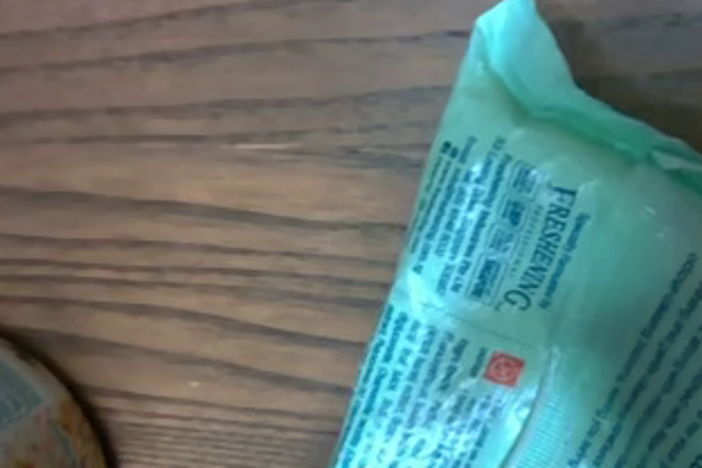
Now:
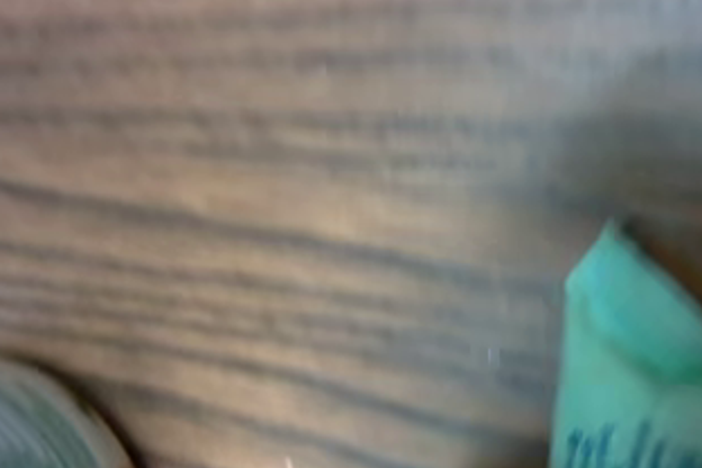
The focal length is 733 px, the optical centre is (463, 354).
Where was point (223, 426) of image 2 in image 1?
[138, 359]
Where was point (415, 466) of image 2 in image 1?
[286, 373]
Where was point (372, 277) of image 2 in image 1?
[229, 230]
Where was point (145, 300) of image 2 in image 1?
[57, 265]
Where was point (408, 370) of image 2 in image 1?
[268, 299]
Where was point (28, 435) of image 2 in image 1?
out of view
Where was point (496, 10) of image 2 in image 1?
[288, 7]
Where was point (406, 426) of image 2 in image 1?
[274, 343]
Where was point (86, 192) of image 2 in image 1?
out of view
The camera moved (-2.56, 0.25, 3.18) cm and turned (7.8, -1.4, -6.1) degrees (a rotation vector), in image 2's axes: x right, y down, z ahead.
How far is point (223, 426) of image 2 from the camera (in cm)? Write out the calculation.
Same point in image 1: (138, 359)
Lens distortion: small
Corrected for the turn = (138, 359) rotated by (-7.8, 1.4, 6.1) degrees = (153, 425)
Shift in x = 153 - 223 = -70 px
Pixels from centre = 153 - 463 = -310 px
Depth = (focal length * move right - pixels from centre * move ahead) / shift = (733 * (-2.56) - (-310) * 3.18) / (-70) = (-1876.48 - (-985.8)) / (-70) = -890.68 / (-70) = 12.7 cm
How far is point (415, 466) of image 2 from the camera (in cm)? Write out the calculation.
Same point in image 1: (286, 373)
Lens distortion: small
Corrected for the turn = (286, 373) rotated by (-7.8, 1.4, 6.1) degrees = (297, 455)
Shift in x = 297 - 415 = -118 px
Pixels from centre = 297 - 463 = -166 px
Depth = (focal length * move right - pixels from centre * move ahead) / shift = (733 * (-2.56) - (-166) * 3.18) / (-118) = (-1876.48 - (-527.88)) / (-118) = -1348.6 / (-118) = 11.4 cm
